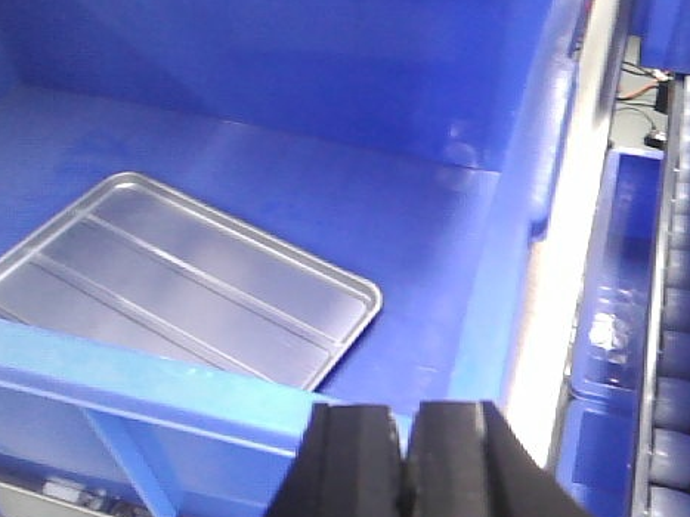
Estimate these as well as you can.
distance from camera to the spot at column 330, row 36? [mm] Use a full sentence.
The spot at column 330, row 36 sits 514 millimeters from the camera.
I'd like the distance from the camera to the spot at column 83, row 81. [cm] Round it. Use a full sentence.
From the viewpoint of this photo, the spot at column 83, row 81 is 62 centimeters away.
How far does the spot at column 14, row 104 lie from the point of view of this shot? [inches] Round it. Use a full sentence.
The spot at column 14, row 104 has a depth from the camera of 25 inches.
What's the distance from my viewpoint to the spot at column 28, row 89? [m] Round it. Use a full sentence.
In this image, the depth of the spot at column 28, row 89 is roughly 0.65 meters.
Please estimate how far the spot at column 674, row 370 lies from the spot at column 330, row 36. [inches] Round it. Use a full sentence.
The spot at column 674, row 370 and the spot at column 330, row 36 sit about 13 inches from each other.
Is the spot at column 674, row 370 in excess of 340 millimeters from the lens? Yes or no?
yes
